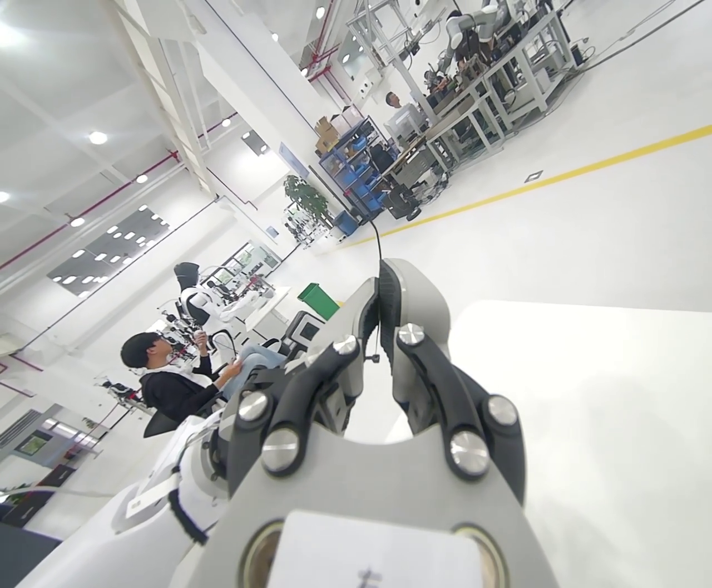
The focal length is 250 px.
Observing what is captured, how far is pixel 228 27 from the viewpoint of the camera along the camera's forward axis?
3.773 metres

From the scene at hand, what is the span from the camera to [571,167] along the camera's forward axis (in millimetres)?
1870

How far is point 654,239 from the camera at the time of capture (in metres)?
1.092

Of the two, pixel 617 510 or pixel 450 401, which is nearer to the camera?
pixel 450 401

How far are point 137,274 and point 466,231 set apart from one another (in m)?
6.347

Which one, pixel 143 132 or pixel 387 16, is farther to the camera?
pixel 143 132

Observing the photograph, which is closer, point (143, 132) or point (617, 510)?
point (617, 510)

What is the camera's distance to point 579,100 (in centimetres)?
259.6

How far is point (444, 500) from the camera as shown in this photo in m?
0.050

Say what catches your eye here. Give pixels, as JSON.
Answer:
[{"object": "zip tie", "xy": [377, 239]}]

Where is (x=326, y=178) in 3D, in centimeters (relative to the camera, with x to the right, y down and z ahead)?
(-91.9, -175.2, 448.6)

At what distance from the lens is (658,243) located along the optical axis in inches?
42.03

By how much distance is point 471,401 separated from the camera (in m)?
0.067

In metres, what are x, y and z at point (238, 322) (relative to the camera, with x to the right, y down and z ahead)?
(-1.566, 0.529, 2.779)

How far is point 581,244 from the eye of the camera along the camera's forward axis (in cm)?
133.4

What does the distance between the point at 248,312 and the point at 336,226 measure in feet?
9.097

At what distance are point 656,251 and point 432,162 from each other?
3.315 metres

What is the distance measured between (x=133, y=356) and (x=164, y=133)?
5.158m
